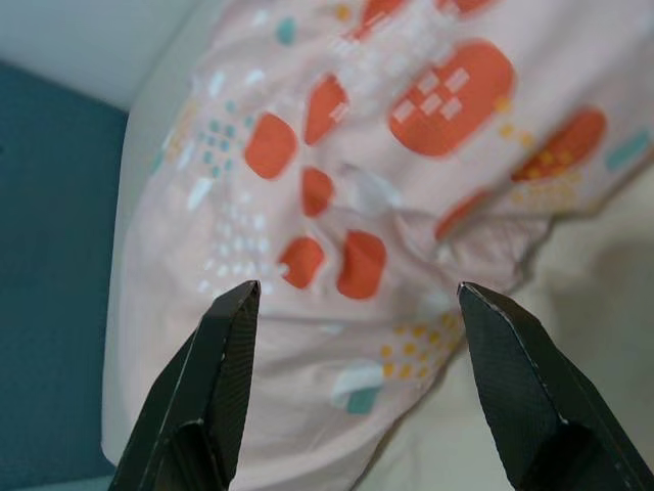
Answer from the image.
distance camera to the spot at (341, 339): 8 inches
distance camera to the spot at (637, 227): 8 inches
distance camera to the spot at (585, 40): 5 inches
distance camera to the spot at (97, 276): 34 inches
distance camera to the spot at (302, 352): 8 inches
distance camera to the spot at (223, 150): 9 inches
